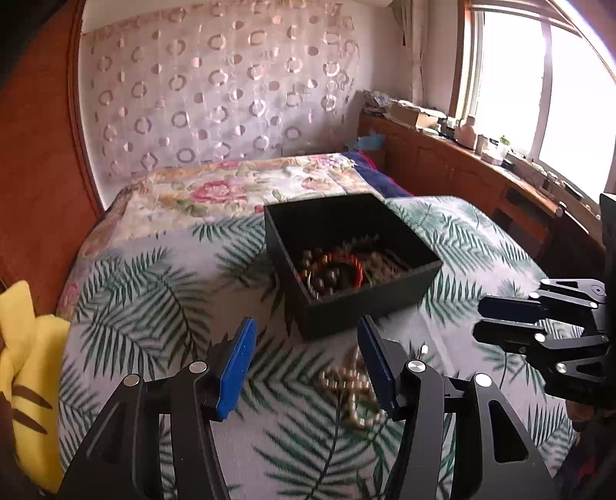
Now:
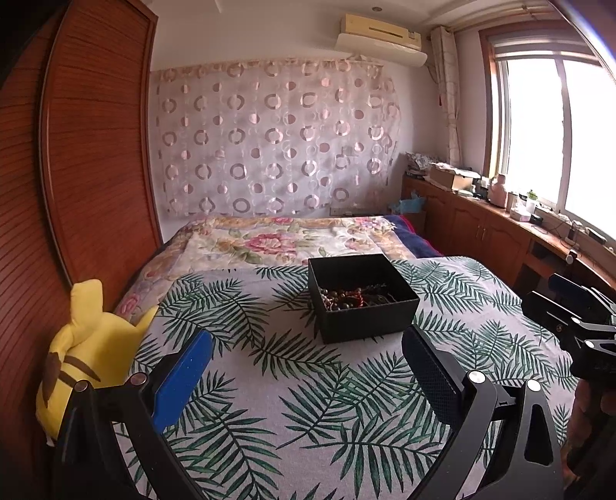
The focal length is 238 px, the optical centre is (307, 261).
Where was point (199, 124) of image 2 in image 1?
[137, 76]
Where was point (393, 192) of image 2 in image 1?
[349, 129]
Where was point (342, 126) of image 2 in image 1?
[294, 63]
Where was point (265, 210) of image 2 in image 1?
[211, 157]
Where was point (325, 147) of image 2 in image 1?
[275, 85]
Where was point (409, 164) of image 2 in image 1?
[367, 101]
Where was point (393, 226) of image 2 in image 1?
[353, 163]
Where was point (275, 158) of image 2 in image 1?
[220, 101]
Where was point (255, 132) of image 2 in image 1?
[198, 76]
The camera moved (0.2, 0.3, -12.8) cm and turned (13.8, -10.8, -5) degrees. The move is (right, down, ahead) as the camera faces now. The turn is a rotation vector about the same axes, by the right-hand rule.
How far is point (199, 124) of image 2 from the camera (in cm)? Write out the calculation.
Same point in image 1: (137, 76)
Lens distortion: too large to triangulate
Estimated depth ≈ 165.7 cm
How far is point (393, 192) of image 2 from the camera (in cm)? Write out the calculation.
Same point in image 1: (349, 129)
Lens distortion: too large to triangulate
Estimated depth ≈ 219.3 cm
